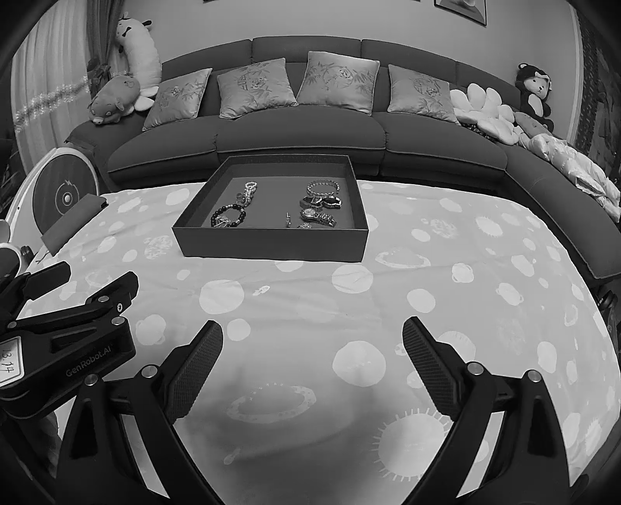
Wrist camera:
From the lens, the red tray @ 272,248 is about 27.9 cm away.
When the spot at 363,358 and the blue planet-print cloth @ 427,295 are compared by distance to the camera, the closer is the spot at 363,358.
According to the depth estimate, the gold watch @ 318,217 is 34.2 cm from the camera.
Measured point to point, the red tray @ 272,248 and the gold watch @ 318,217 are 9.7 cm apart.
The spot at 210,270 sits 27.9 cm from the camera.
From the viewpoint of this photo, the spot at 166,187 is 45.6 cm away.
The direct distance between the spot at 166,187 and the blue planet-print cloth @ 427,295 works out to 54.2 cm.
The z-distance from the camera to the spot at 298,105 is 111.3 cm.
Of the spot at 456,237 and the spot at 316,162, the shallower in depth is the spot at 456,237.
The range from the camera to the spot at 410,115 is 101.6 cm.
